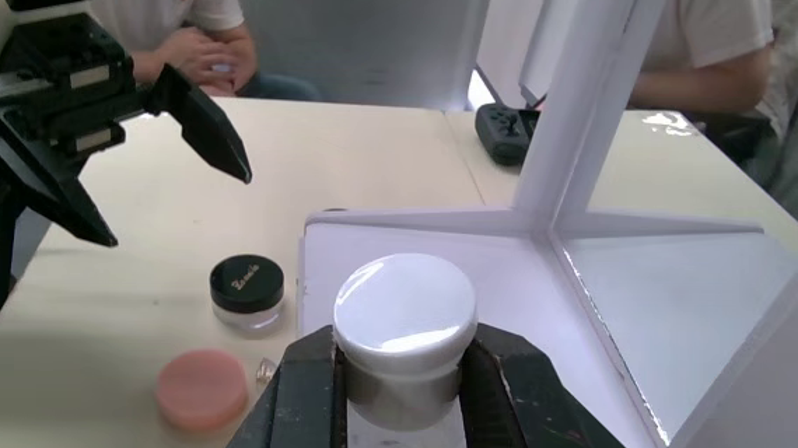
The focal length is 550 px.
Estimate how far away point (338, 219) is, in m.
0.278
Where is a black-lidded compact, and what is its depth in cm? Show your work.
Position in the image: (247, 289)
Edge pixels: (210, 293), (283, 293)
Size in pixels = 283 - 210 = 73 px
Real size ≈ 5.0 cm
Depth = focal length * real size / size in pixels = 550 * 5.0 / 73 = 37.7 cm
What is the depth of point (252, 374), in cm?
35.1
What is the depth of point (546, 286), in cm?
25.9
